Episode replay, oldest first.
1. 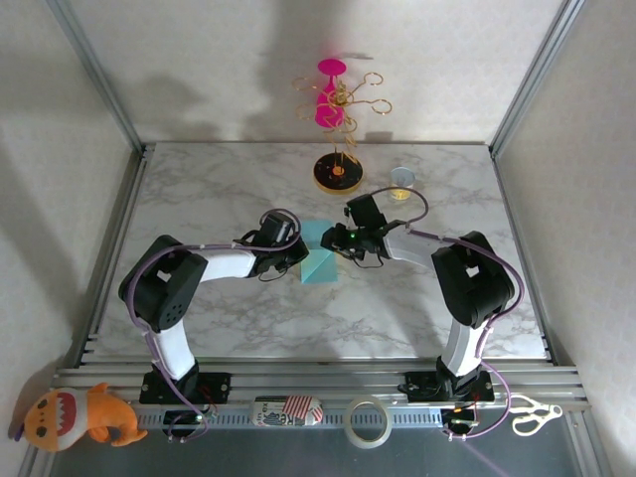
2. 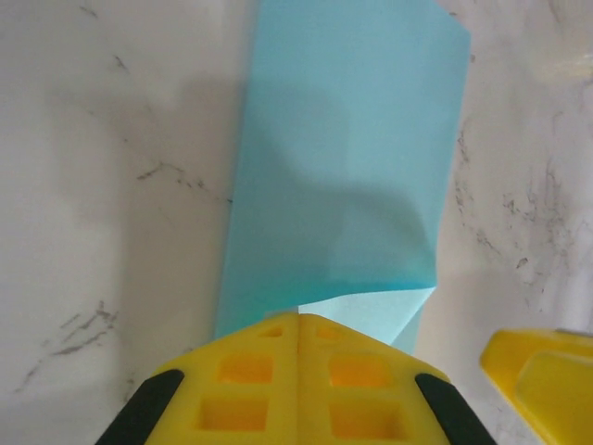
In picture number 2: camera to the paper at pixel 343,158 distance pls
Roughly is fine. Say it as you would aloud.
Eleven centimetres.

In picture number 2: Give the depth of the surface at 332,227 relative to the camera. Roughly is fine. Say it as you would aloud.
Twelve centimetres.

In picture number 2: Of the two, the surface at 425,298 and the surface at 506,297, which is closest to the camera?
The surface at 425,298.

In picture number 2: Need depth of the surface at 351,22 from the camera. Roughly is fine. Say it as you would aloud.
Eleven centimetres.

